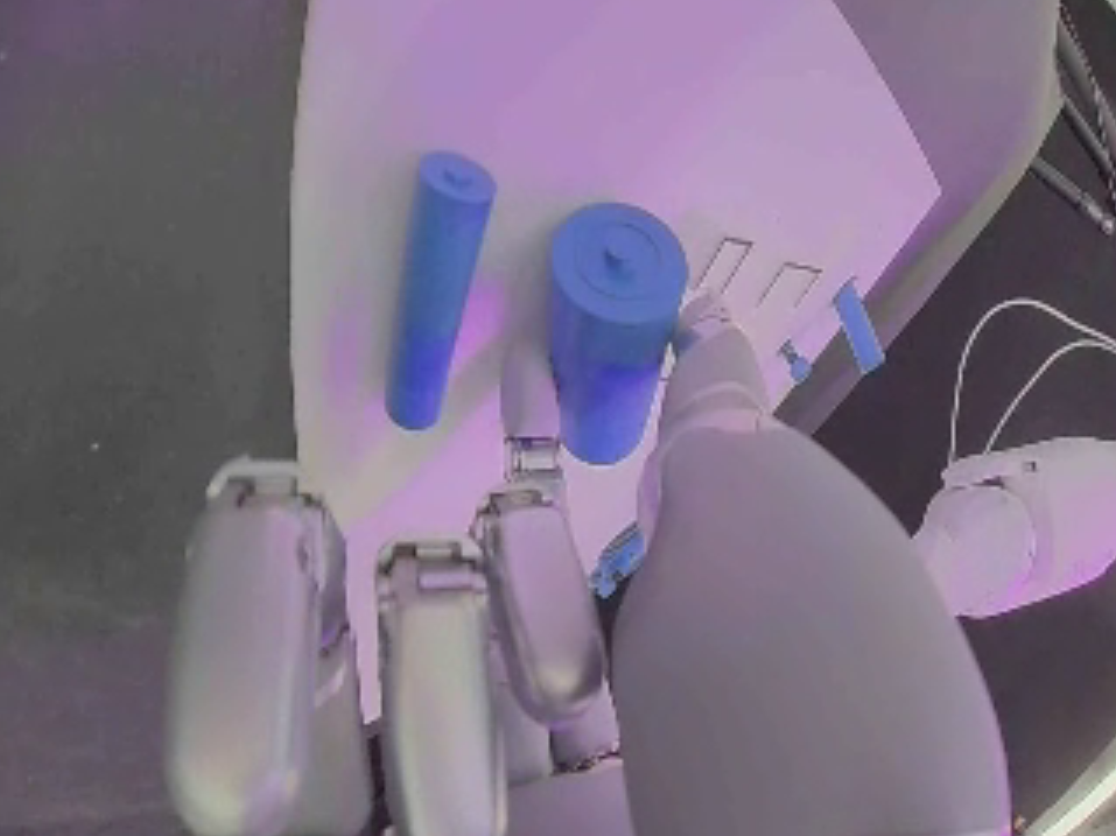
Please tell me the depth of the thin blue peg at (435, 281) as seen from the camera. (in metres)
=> 0.076 m, roughly.
